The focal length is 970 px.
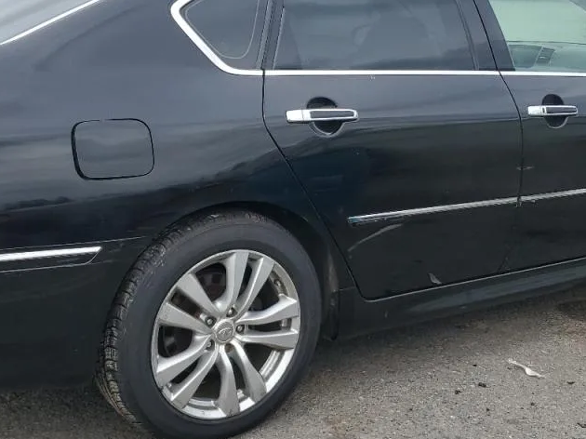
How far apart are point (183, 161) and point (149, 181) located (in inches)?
5.0

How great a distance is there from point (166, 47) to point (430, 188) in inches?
42.2

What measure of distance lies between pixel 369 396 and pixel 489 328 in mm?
916

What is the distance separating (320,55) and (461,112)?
592 mm

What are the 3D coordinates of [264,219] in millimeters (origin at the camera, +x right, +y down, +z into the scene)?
(-91, -2, 3085)

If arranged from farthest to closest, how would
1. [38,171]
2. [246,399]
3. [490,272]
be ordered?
[490,272] → [246,399] → [38,171]

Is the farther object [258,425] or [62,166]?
[258,425]

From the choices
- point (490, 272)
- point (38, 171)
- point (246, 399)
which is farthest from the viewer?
point (490, 272)

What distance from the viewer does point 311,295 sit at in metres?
3.21

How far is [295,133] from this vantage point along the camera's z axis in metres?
3.09

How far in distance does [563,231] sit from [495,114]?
2.05 ft

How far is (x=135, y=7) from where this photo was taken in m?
2.97

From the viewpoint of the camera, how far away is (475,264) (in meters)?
3.67

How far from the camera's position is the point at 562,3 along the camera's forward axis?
4137 millimetres

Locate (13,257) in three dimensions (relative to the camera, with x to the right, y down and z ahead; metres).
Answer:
(-0.76, 0.10, 2.62)

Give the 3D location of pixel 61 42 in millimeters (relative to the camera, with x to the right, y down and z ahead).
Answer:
(-675, -518, 2815)

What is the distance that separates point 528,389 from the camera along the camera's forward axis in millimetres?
3609

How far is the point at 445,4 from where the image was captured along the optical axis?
3.64 m

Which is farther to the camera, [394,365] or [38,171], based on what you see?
[394,365]

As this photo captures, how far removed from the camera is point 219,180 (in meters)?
2.91

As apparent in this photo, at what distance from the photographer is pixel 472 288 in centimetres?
370

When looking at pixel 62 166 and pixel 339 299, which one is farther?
pixel 339 299

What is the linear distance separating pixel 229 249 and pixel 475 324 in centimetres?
167
